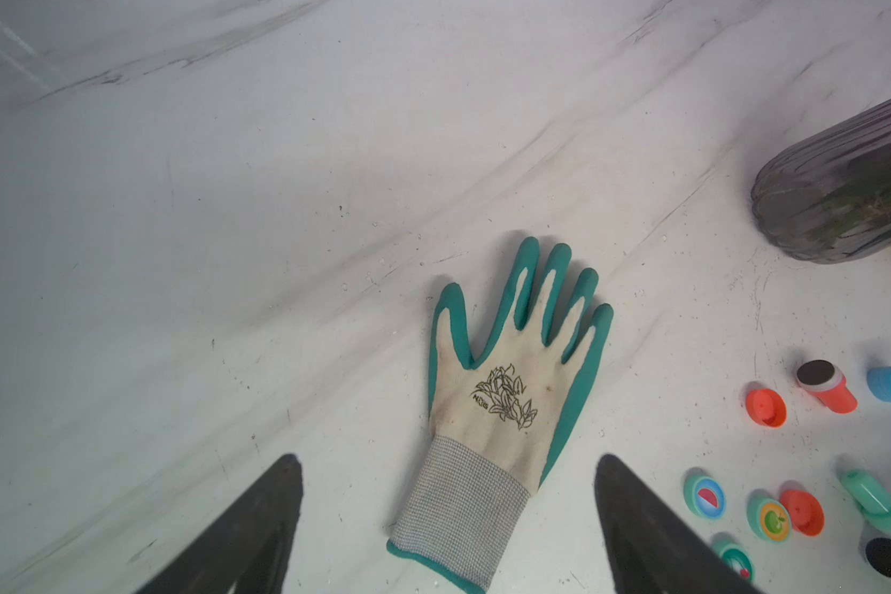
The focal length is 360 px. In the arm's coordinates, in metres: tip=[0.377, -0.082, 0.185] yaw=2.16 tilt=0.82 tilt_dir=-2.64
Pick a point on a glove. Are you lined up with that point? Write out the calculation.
Glove: pixel (506, 400)
Spot straight below the gripper: (433, 437)
Gap right in the image ~ 0.051 m
Gap up in the image ~ 0.022 m
Image right, in the arm's axes = (cos(yaw), sin(yaw)) = (cos(2.16), sin(2.16)) = (-0.556, 0.831)
Image up, in the arm's axes = (-sin(yaw), cos(yaw)) = (-0.831, -0.556)
Move = gap right * image right + gap up * image up = 0.051 * (-0.556, 0.831) + 0.022 * (-0.831, -0.556) = (-0.047, 0.030) m
Goal = tip + move = (0.377, -0.082) + (-0.047, 0.030) = (0.330, -0.052) m
Length of the move = sqrt((-0.047)**2 + 0.030**2) = 0.056 m
Lined up (within 0.02 m)? 0.056 >= 0.02, so no
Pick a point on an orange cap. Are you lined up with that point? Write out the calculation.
Orange cap: pixel (766, 406)
Spot straight below the gripper: (433, 437)
Gap right in the image ~ 0.258 m
Gap up in the image ~ 0.017 m
Image right, in the arm's axes = (cos(yaw), sin(yaw)) = (cos(2.16), sin(2.16)) = (-0.556, 0.831)
Image up, in the arm's axes = (-sin(yaw), cos(yaw)) = (-0.831, -0.556)
Move = gap right * image right + gap up * image up = 0.258 * (-0.556, 0.831) + 0.017 * (-0.831, -0.556) = (-0.158, 0.205) m
Goal = tip + move = (0.377, -0.082) + (-0.158, 0.205) = (0.219, 0.123) m
Length of the move = sqrt((-0.158)**2 + 0.205**2) = 0.259 m
Lined up (within 0.02 m)? 0.259 >= 0.02, so no
